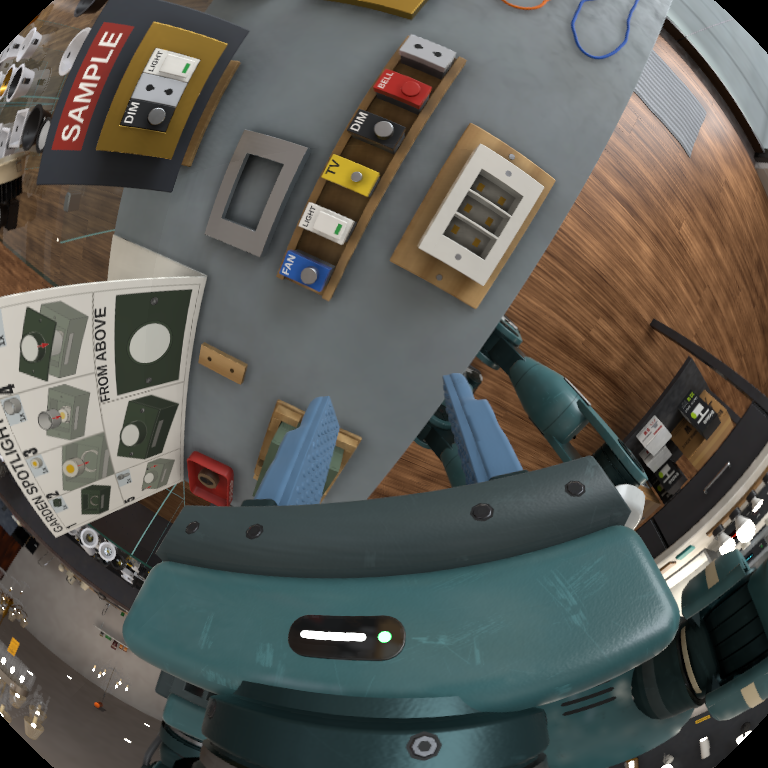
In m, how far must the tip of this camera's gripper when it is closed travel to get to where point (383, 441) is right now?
0.265

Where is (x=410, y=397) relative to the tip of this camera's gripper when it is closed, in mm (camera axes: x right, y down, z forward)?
(30, 7, 218)

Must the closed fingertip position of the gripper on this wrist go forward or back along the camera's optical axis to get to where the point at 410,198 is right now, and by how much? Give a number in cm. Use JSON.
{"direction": "forward", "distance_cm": 10.6}

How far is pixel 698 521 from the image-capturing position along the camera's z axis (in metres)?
0.522

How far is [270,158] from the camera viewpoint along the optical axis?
0.229 metres

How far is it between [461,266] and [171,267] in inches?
13.37

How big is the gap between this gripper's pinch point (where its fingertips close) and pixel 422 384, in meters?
0.213

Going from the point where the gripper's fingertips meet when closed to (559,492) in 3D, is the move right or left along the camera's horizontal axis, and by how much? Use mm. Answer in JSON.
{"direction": "right", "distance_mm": 34}

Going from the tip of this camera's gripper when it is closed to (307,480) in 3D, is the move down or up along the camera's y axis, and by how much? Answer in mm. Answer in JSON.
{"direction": "down", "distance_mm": 25}

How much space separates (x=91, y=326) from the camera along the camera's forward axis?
0.677 feet

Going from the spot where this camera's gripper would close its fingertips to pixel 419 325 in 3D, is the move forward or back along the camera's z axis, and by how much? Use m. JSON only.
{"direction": "forward", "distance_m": 0.172}

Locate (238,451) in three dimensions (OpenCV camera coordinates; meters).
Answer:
(-0.233, 0.108, 0.442)

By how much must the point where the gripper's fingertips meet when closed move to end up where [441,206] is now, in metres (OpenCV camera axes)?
(0.049, -0.168, 0.086)

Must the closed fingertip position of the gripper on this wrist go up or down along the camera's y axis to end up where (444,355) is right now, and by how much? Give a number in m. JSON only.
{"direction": "up", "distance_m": 0.042}

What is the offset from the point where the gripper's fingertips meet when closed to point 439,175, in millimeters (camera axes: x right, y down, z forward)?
(50, -207, 88)

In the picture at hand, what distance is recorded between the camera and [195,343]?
35.2cm

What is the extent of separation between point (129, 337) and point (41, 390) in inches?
5.04

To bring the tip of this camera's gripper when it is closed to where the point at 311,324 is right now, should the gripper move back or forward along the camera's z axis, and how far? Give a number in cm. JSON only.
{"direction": "forward", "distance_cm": 17.9}

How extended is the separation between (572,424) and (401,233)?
455 millimetres

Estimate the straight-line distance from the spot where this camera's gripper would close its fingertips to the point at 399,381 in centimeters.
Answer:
20.9
